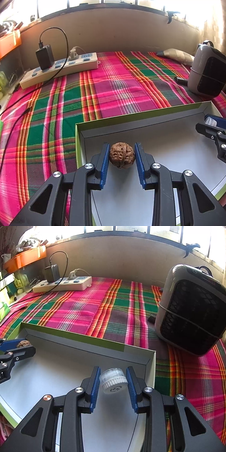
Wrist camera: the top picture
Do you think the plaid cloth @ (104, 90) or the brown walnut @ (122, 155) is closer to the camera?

The brown walnut

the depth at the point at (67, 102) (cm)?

19.2 cm

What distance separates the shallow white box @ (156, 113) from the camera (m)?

0.134 m

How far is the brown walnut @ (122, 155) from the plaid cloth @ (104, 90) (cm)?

14.0 cm

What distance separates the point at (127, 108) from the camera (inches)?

7.0 in

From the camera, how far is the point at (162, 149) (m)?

0.129 m

